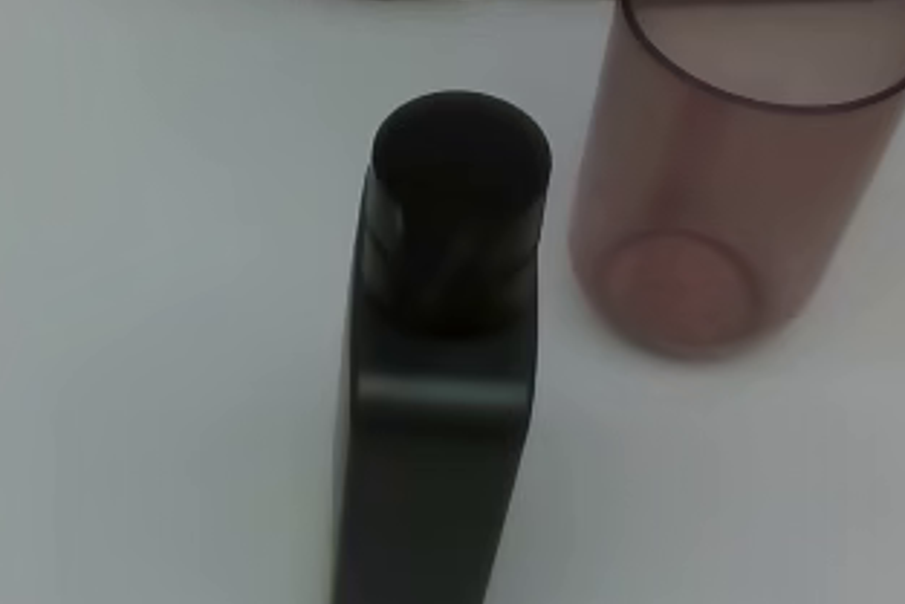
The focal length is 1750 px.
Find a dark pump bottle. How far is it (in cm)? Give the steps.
Position in the image: (440, 293)
Edges: (346, 365), (533, 381)
Size in the image = sqrt((533 - 346)**2 + (381 - 365)**2) = 188 px
Physical size ~ 3.4 cm
Distance from the camera = focal length * physical size / size in the image = 1750 * 3.4 / 188 = 31.6 cm
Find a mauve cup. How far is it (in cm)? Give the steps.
Position in the image: (776, 39)
Edges: (604, 62), (862, 193)
Size in the image = sqrt((862 - 604)**2 + (193 - 62)**2) = 289 px
Physical size ~ 6.3 cm
Distance from the camera = focal length * physical size / size in the image = 1750 * 6.3 / 289 = 38.1 cm
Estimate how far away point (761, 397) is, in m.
0.43
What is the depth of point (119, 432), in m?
0.42
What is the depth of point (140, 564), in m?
0.40
